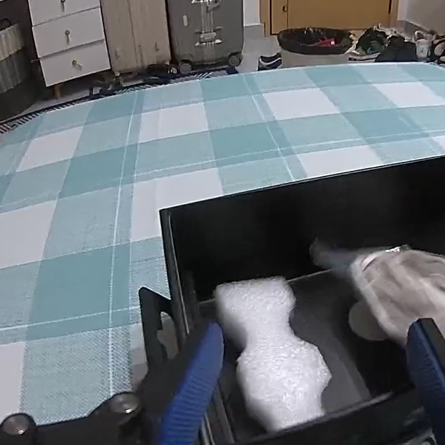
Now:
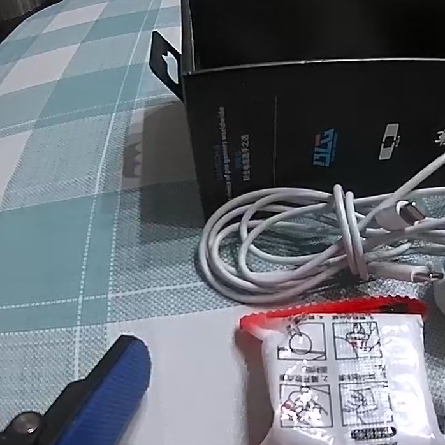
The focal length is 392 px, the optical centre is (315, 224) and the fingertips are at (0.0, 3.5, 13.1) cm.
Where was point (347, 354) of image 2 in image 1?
out of view
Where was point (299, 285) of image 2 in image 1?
out of view
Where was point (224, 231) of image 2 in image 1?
out of view
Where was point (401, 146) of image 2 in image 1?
[426, 418]
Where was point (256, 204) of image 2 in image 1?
out of view
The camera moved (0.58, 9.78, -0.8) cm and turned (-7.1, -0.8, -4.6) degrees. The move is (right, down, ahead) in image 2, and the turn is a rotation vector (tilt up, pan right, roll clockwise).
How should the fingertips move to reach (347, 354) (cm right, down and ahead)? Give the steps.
Same point in image 1: out of view, so can't triangulate
Depth: about 10.9 cm
Right of the camera: about 0.9 cm
Down from the camera: about 3.8 cm
From the fingertips = (right, down, depth) - fingertips = (0.9, 3.8, 10.9) - (0.0, 3.5, 13.1) = (0.9, 0.3, -2.2) cm
Between the fingers? yes
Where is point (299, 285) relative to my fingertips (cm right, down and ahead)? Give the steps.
Same point in image 1: out of view, so can't triangulate
Depth: about 14.1 cm
Right of the camera = (x - centre x) * depth / focal length = (299 - 315) * 14.1 / 392 = -0.6 cm
Down from the camera = (y - centre y) * depth / focal length = (285 - 224) * 14.1 / 392 = 2.2 cm
From the fingertips = (right, down, depth) - fingertips = (-0.6, 2.2, 14.1) - (0.0, 3.5, 13.1) = (-0.6, -1.3, 1.0) cm
Between the fingers? maybe
